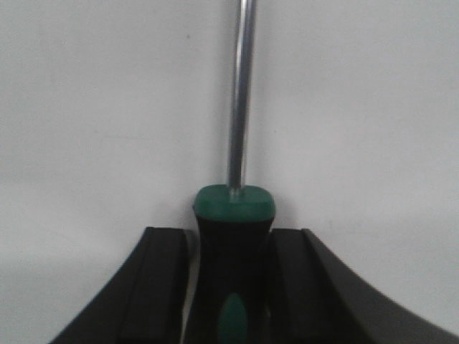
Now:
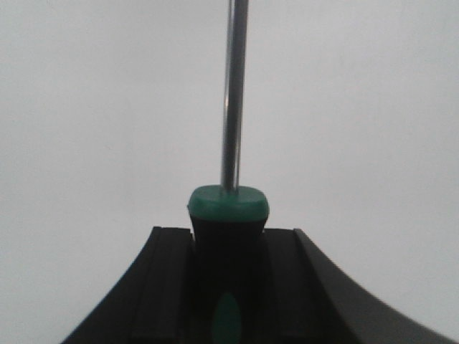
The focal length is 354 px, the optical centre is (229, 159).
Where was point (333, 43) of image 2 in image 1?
out of view
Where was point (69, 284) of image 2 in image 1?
out of view
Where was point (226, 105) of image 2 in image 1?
moved
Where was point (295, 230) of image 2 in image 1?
on the gripper
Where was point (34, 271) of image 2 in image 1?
out of view
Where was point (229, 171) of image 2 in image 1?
moved
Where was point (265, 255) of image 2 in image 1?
on the gripper
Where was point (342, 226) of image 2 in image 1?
[413, 145]
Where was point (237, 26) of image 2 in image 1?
moved
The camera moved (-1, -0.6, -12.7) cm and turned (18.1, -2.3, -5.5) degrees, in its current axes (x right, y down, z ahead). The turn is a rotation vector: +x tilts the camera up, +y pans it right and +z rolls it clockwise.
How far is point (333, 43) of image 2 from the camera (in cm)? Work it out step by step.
Same point in image 1: out of view, so can't triangulate
Estimated depth ≈ 25.1 cm
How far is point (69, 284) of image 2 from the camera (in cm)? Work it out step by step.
Same point in image 1: out of view, so can't triangulate
Estimated depth ≈ 23.5 cm
